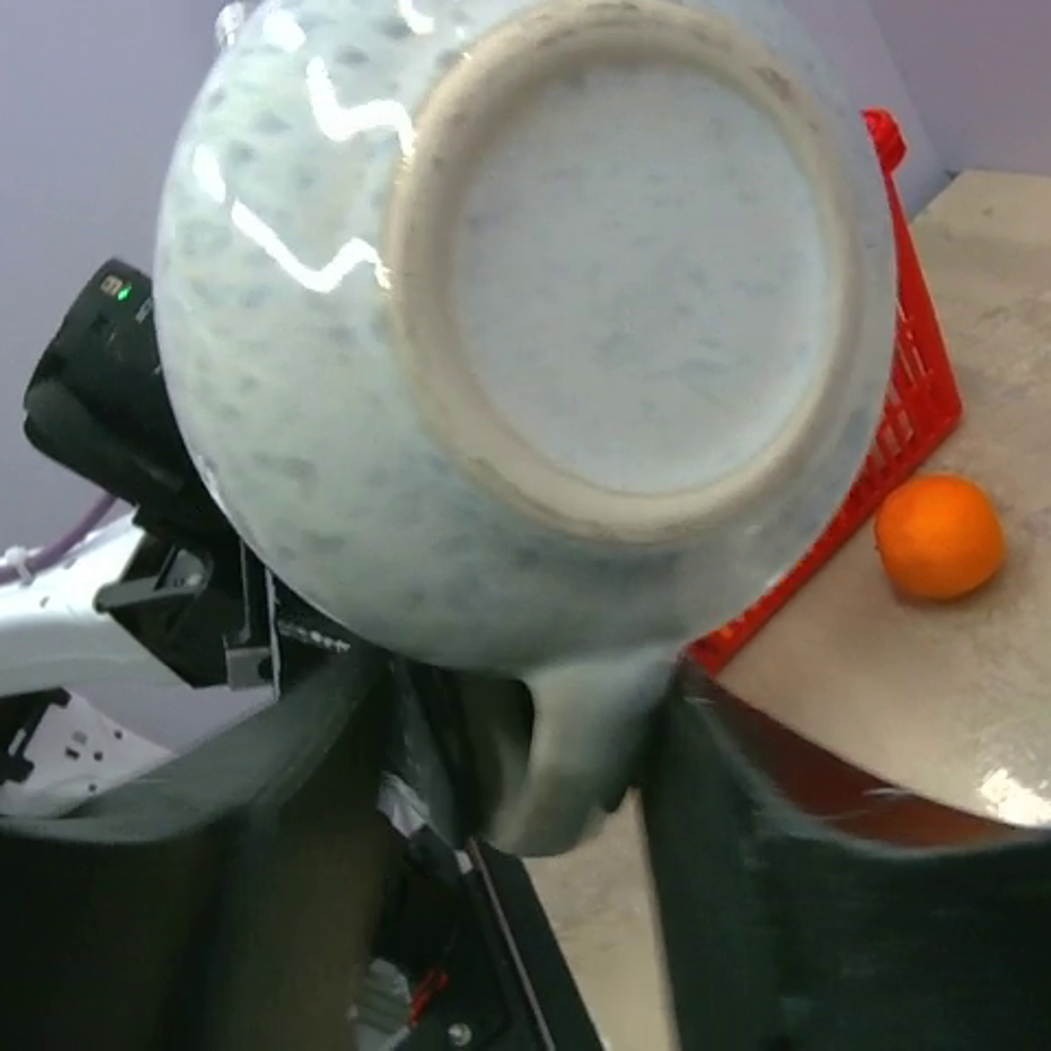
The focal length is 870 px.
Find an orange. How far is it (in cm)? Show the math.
Location: (938, 539)
Edges: (918, 475), (959, 597)
Size in the image = √((959 - 918)² + (597 - 475)²) = 129 px
Physical size ≈ 7.9 cm
Distance = focal length · physical size / size in the image = 870 · 7.9 / 129 = 53.3 cm
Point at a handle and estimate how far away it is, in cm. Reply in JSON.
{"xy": [566, 754], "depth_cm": 10.8}
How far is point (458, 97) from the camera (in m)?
0.07
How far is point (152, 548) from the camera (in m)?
0.34
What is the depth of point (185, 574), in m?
0.32
